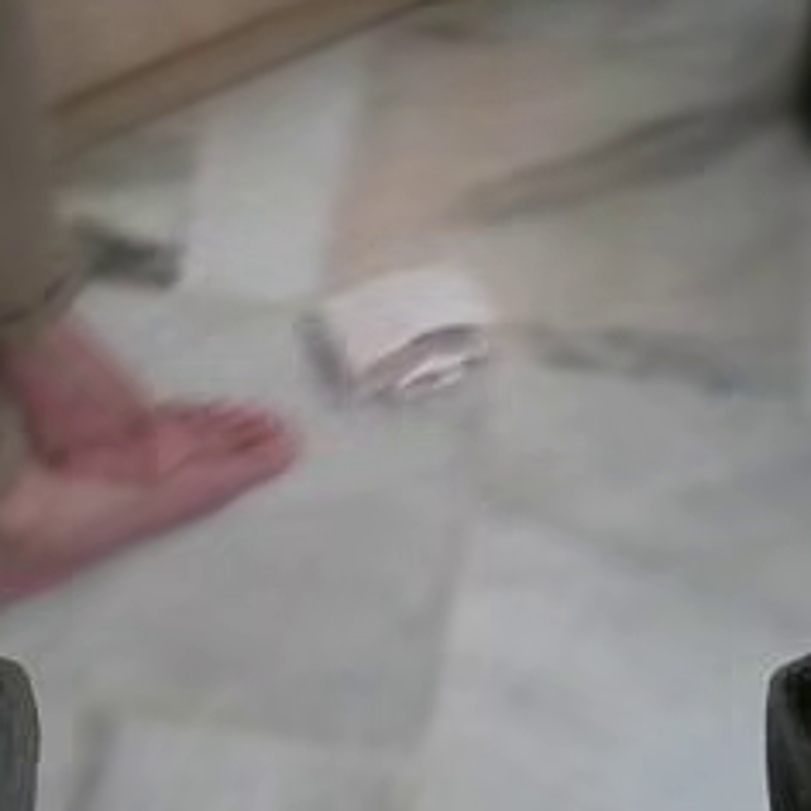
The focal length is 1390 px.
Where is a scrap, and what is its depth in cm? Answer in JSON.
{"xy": [403, 338], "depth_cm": 91.2}
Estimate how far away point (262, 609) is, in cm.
85.8
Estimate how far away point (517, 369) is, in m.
0.910
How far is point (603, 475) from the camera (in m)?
0.866
